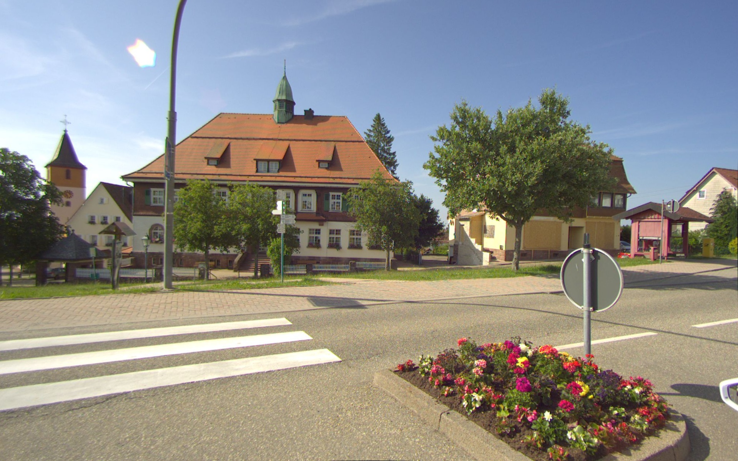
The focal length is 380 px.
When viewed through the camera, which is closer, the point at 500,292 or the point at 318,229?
the point at 500,292

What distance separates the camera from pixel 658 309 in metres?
8.04

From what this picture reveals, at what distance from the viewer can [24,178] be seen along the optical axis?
31.8 metres

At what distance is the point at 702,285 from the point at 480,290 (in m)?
8.21

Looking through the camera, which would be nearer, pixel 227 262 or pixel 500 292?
pixel 500 292

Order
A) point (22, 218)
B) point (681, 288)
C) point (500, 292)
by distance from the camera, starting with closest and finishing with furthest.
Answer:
point (500, 292)
point (681, 288)
point (22, 218)

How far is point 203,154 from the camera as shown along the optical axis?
41072 mm

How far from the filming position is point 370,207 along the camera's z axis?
98.6 feet

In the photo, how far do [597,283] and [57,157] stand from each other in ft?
297

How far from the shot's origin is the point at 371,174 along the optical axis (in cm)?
3197

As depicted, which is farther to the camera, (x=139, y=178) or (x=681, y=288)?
(x=139, y=178)

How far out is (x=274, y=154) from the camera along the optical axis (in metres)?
40.2

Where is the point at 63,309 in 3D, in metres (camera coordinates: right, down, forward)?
(-5.39, 1.29, 6.62)

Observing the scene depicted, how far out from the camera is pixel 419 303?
8275mm

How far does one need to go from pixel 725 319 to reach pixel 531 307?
3424 mm

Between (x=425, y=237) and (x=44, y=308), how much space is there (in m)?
62.0

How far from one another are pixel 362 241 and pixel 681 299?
30700 millimetres

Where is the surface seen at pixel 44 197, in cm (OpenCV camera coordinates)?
(-2858, -300, 3302)

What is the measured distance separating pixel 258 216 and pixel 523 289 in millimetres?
23545

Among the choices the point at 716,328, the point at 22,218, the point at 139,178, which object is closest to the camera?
the point at 716,328

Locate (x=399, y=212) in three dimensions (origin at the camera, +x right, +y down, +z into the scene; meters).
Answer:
(2.25, -1.68, 31.34)

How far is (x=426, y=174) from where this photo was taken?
1516 cm

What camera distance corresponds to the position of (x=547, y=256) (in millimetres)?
38397
